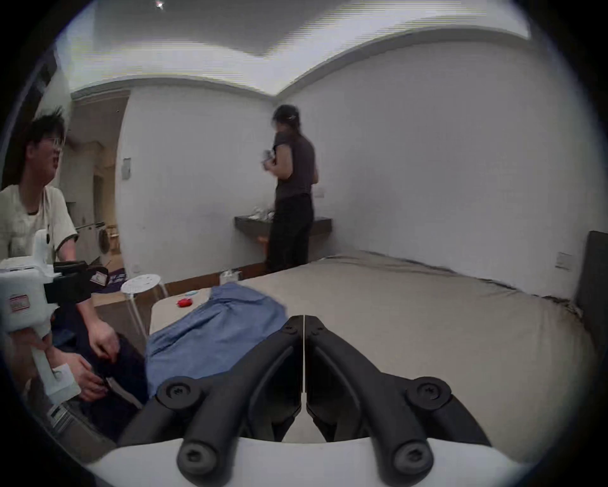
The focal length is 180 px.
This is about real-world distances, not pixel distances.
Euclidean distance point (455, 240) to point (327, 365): 130.8 cm
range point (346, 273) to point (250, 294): 54.5 cm
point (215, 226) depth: 195.3 cm
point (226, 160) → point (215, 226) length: 79.8 cm
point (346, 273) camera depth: 100.3 cm
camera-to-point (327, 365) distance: 6.9 cm
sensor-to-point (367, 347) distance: 44.5 cm
